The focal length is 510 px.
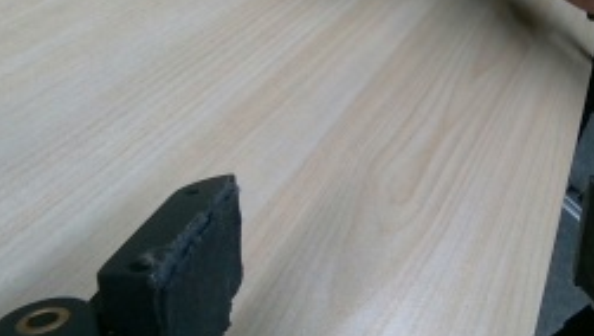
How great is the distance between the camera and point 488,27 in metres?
0.277

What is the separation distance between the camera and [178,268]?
7.1 cm

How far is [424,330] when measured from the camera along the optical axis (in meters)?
0.159

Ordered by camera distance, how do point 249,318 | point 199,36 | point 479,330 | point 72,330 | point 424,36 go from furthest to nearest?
point 424,36 → point 199,36 → point 479,330 → point 249,318 → point 72,330

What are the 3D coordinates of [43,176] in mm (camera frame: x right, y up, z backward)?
(-65, -2, -141)

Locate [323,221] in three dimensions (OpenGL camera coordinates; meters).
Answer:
(0.009, -0.017, -0.167)

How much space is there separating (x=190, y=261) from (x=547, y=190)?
19.6 centimetres

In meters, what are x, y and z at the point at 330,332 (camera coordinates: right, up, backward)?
(0.010, -0.047, -0.147)

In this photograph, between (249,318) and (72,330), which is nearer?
(72,330)

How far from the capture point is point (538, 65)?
0.278m

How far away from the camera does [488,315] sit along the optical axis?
0.171 metres

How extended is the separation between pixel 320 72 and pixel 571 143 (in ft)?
0.469

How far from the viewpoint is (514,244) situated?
195mm

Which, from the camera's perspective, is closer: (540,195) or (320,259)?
(320,259)

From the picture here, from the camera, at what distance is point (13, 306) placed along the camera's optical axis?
12.3 centimetres

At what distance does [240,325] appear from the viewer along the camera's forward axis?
0.139 meters

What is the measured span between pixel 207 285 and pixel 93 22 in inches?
4.85

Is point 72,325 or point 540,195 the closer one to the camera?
point 72,325

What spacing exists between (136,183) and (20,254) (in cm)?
3.3

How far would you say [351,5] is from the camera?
235 millimetres

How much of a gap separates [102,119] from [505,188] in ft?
0.513

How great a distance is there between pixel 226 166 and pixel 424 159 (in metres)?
0.081

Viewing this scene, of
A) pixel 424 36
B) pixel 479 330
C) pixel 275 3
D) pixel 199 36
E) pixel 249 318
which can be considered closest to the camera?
pixel 249 318
